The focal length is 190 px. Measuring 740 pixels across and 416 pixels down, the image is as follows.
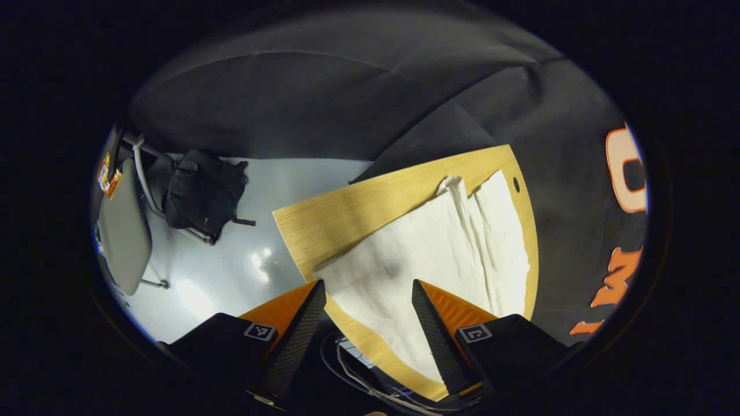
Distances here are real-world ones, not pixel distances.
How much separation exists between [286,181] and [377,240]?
0.87 meters

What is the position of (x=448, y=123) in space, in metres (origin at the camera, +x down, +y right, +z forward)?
(-0.362, 0.290, 0.554)

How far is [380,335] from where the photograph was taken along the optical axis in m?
0.19

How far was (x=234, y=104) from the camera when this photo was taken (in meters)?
0.35

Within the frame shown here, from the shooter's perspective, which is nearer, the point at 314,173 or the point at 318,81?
the point at 318,81

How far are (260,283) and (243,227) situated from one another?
0.35m

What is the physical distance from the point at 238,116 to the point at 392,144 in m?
0.68

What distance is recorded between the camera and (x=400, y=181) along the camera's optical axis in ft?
0.83

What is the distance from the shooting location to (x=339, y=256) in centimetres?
19.1

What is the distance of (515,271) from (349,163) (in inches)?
39.84

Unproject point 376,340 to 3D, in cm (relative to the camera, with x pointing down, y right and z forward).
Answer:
(19.4, 1.0, 18.9)

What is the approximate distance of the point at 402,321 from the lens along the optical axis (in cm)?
19.9

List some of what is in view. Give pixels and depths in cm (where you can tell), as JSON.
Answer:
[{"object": "chair", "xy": [124, 231]}, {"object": "floor", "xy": [254, 255], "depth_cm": 82.0}, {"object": "shared table", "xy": [324, 223], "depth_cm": 19.7}]

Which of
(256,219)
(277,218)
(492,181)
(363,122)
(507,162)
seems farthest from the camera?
(256,219)

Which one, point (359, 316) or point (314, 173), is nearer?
point (359, 316)

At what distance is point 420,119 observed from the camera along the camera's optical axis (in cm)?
63.3

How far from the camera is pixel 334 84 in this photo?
0.40 meters

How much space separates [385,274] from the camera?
0.671 feet
